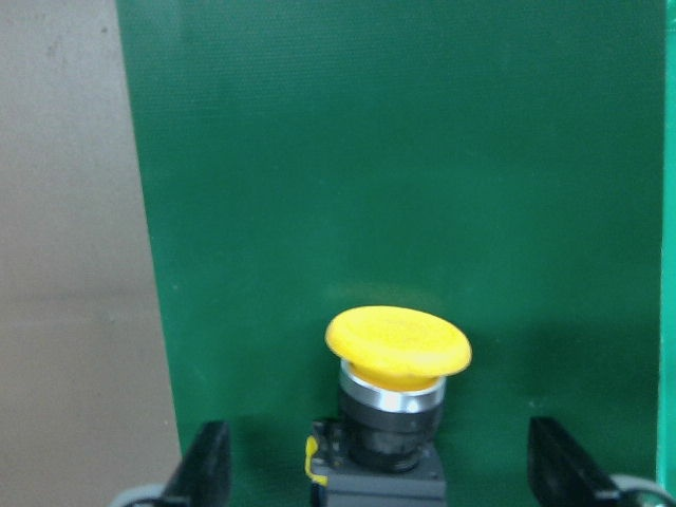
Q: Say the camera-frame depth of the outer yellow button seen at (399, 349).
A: Approx. 12.6 cm.
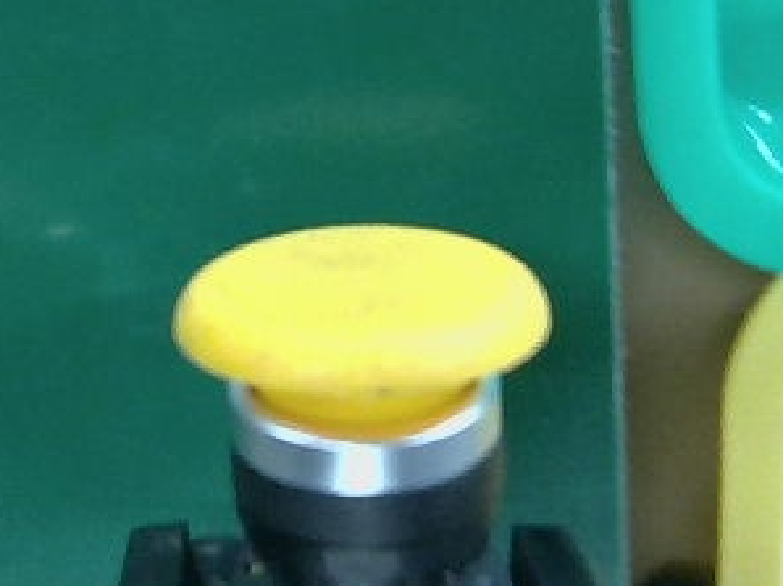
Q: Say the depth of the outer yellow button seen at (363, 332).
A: Approx. 13.7 cm.
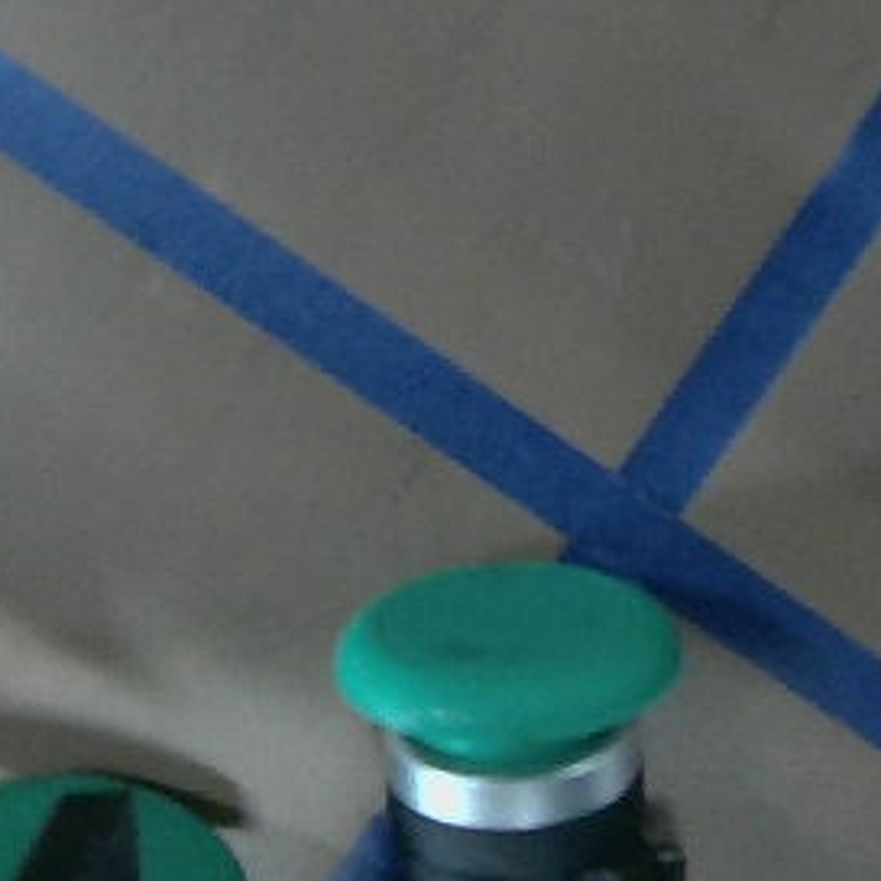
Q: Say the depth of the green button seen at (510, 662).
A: Approx. 16.2 cm.
